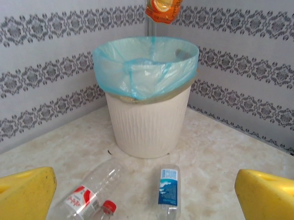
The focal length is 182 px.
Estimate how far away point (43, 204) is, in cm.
8.4
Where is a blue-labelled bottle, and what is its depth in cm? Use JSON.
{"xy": [168, 192], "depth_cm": 39.3}
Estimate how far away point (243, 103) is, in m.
0.67
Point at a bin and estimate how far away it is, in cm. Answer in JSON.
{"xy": [151, 128], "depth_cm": 46.2}
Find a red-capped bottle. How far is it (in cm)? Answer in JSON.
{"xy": [87, 199], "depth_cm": 37.7}
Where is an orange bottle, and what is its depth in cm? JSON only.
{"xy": [163, 9], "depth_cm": 31.3}
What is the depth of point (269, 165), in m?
0.52
